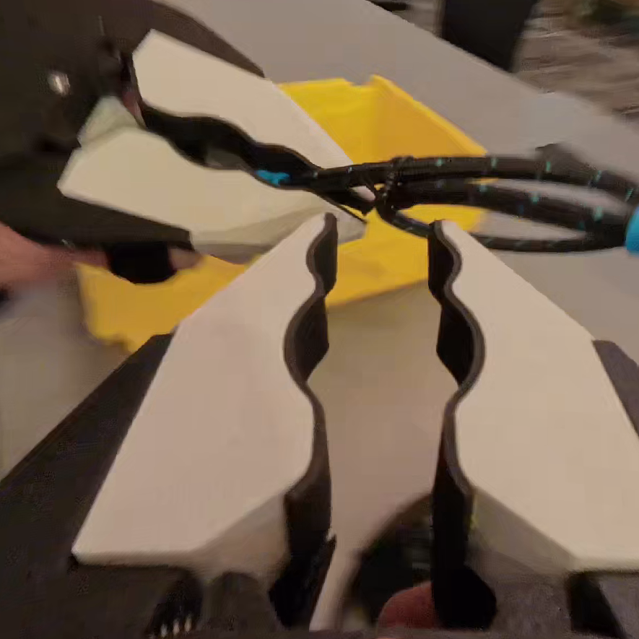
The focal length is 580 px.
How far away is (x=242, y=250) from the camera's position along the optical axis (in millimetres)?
190

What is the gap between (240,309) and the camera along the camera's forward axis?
0.102 meters

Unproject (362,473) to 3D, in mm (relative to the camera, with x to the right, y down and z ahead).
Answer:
(27, 89, 349)

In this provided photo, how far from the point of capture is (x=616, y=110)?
8.236 feet

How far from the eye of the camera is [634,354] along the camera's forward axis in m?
0.418

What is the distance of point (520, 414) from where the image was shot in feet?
0.258

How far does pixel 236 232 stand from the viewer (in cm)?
18.2

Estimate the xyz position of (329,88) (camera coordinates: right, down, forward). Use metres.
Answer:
(0.011, -0.223, 0.544)

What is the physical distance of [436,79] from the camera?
0.858 m

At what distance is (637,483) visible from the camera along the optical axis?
0.226 feet

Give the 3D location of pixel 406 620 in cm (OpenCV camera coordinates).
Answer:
(4.3, 14.0, 28.1)

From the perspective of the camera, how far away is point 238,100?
0.627 feet
